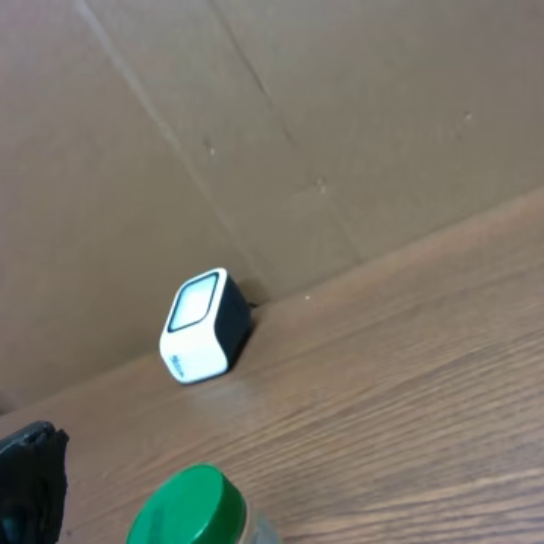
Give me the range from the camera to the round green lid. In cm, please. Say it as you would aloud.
Twenty-seven centimetres
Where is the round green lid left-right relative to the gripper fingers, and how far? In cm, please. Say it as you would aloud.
Left by seven centimetres
